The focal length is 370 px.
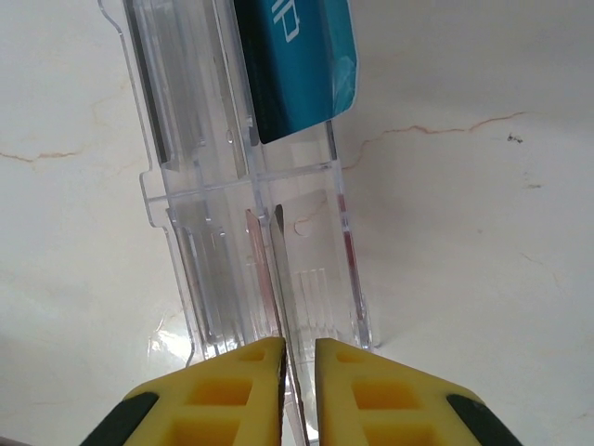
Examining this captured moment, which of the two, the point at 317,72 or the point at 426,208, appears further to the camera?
the point at 426,208

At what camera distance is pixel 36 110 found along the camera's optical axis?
20.7 cm

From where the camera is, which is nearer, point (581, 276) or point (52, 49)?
point (581, 276)

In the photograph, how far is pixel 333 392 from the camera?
0.215ft

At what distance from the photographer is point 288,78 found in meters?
0.096

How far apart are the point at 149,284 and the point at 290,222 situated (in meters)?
0.093

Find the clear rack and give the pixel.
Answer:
(200, 233)

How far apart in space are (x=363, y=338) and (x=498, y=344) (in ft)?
0.222

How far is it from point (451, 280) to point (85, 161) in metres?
0.210

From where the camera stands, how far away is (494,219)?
0.173 metres

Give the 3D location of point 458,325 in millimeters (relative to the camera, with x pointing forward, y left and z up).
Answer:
(185, -83, -52)

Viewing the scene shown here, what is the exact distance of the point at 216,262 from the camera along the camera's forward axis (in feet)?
0.660

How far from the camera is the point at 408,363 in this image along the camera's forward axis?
19.3cm

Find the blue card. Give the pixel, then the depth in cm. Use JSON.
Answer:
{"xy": [303, 65], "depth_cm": 8.9}

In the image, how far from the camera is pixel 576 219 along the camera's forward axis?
0.167 m

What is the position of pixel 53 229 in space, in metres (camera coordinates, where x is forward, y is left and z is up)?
(0.218, 0.146, -0.004)

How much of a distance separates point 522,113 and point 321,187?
0.319 feet

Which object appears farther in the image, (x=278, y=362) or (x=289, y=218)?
(x=289, y=218)

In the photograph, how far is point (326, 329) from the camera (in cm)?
19.7
